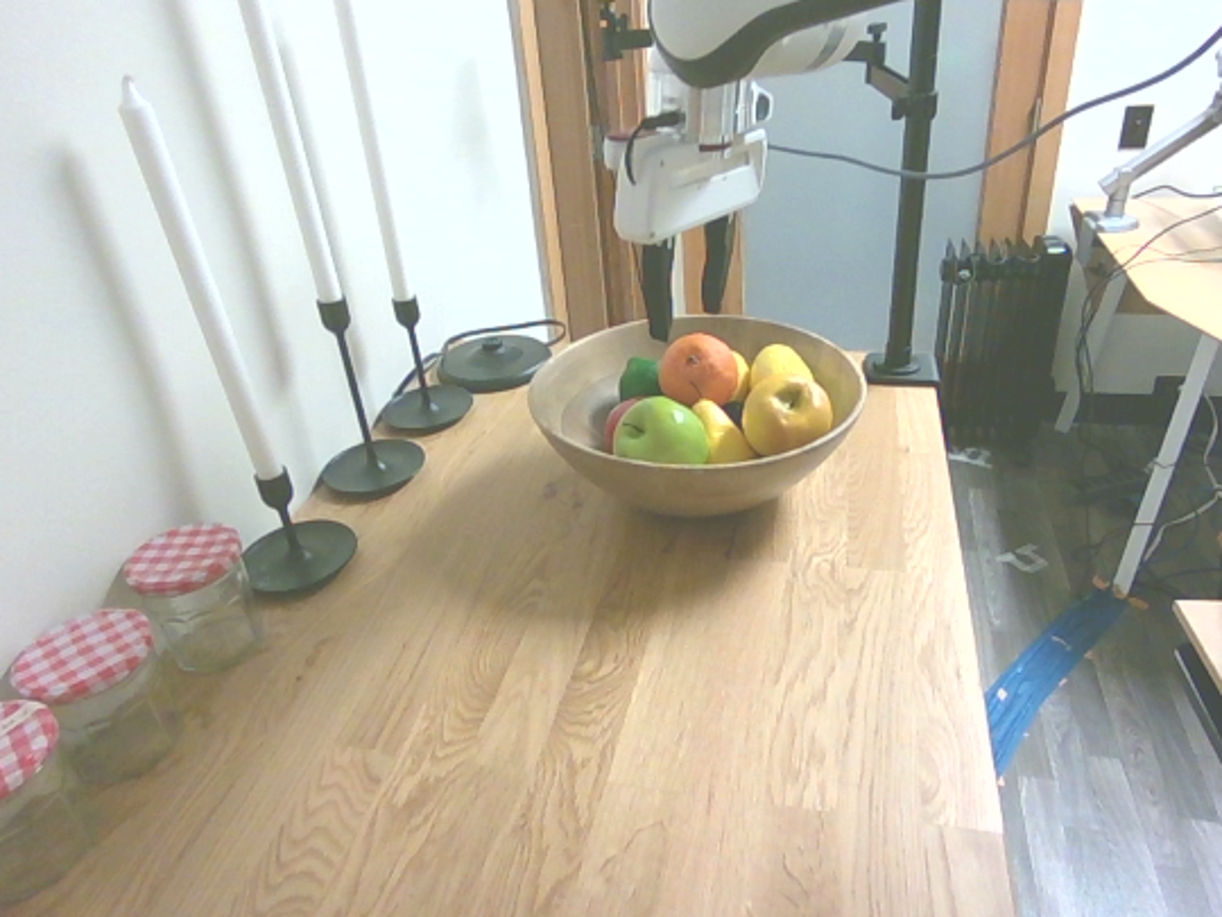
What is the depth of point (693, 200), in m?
0.750
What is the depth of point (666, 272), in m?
0.760
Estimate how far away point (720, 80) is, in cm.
59.5
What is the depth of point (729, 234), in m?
0.837
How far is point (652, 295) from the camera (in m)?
0.781
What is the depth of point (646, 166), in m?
0.689
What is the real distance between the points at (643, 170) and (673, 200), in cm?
4.4
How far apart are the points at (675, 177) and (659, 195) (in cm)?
2.9
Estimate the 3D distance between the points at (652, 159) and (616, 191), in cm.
4.0
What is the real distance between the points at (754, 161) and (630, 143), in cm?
18.5
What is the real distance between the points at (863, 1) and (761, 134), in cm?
28.6
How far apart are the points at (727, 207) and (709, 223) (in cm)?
3.1
